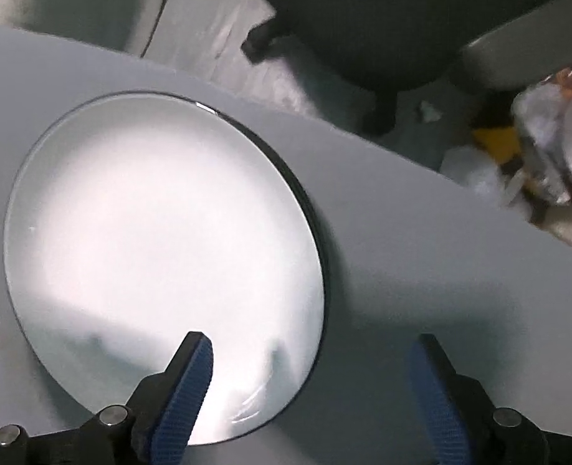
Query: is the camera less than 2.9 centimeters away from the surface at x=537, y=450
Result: No
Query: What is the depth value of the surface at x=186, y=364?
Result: It's roughly 9.6 centimeters from the lens.
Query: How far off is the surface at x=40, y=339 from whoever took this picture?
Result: Looks like 17.7 centimeters.
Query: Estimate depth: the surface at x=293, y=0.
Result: I'd estimate 38.6 centimeters.
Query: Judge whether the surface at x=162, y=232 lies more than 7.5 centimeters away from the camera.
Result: Yes
